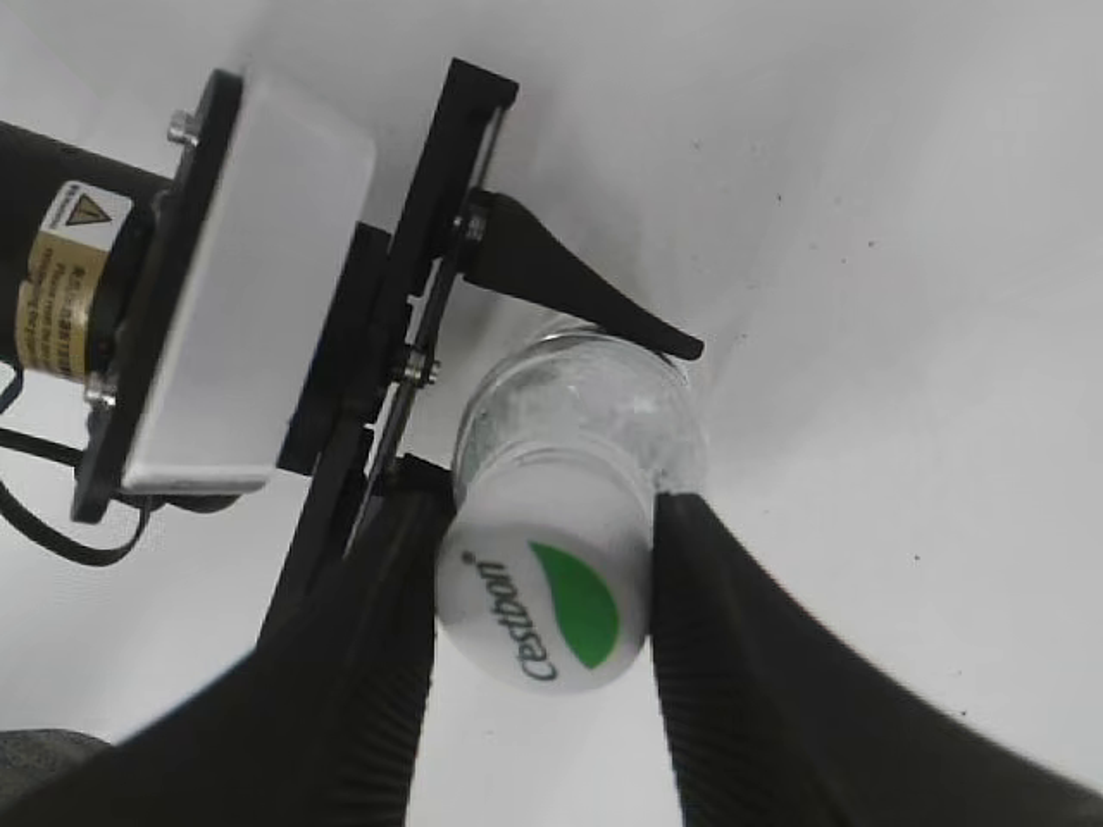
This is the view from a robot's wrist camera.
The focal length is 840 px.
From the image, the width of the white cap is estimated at 29 millimetres.
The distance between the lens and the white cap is 112 millimetres.
